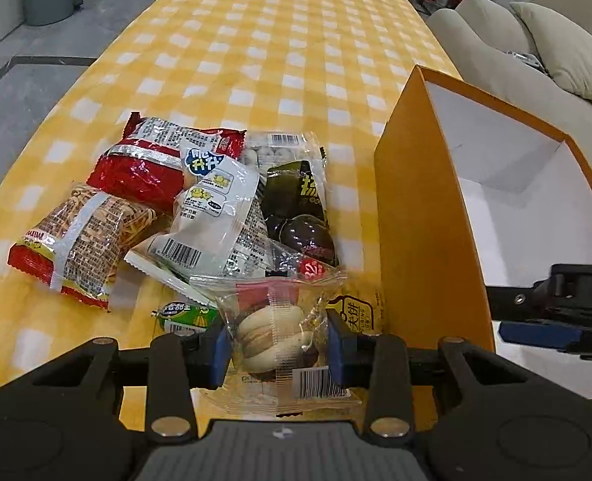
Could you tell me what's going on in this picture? A black gripper with blue pads is at a clear-wrapped snack, with a pile of other colourful packets and a box with a white interior nearby.
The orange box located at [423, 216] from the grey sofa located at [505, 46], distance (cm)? 102.8cm
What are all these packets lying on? They are on a yellow and white checked tablecloth.
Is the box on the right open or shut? It's open.
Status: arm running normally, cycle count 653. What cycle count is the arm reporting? The arm reports a cycle count of 653.
